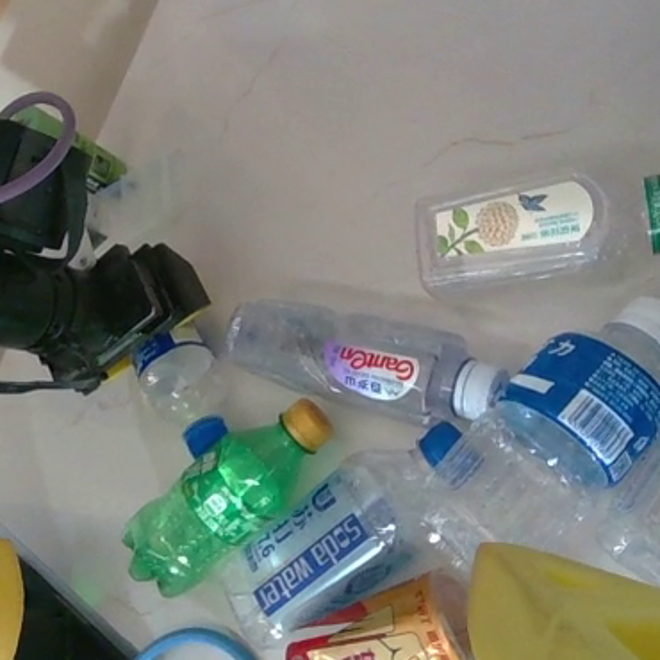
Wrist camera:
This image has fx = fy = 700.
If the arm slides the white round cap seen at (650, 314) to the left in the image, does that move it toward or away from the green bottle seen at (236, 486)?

toward

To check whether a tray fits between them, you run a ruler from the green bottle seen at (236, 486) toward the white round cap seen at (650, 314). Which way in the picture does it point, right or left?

right

